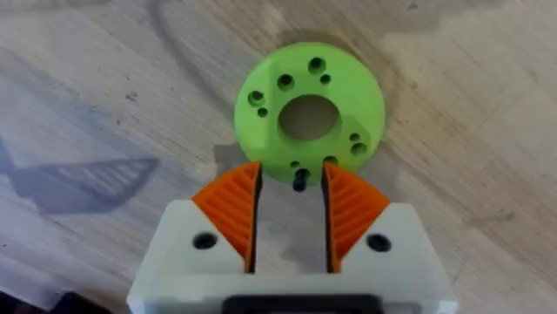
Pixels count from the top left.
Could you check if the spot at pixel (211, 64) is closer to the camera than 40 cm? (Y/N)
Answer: Y
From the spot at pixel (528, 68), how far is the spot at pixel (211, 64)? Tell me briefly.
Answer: 19.0 cm
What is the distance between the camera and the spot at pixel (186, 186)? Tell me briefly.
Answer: Roughly 23.3 cm.
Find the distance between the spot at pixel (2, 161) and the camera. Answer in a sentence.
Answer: It's 22.5 cm away.
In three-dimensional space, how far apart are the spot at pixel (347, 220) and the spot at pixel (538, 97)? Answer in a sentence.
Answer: My estimate is 16.1 cm.
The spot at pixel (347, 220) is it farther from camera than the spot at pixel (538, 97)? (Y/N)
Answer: N
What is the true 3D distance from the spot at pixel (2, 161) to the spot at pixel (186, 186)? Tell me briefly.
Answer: About 13.0 cm, straight-line.
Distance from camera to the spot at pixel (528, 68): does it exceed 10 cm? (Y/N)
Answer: Y
